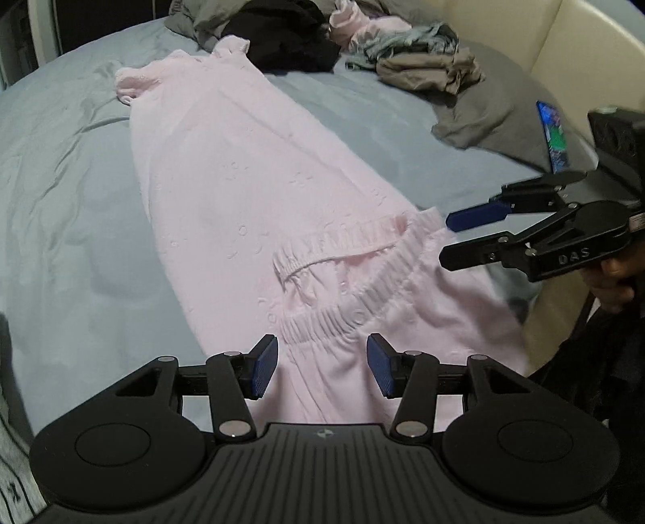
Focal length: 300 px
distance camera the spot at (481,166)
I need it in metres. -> 0.40 m or so.
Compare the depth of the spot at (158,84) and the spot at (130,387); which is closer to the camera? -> It looks like the spot at (130,387) is nearer.
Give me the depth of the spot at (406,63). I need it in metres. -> 0.47 m or so.
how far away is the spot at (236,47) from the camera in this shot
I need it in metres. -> It's about 0.42 m away.
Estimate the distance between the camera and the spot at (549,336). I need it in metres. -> Estimated at 0.82 m.
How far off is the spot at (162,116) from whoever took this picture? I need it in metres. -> The depth is 0.33 m.
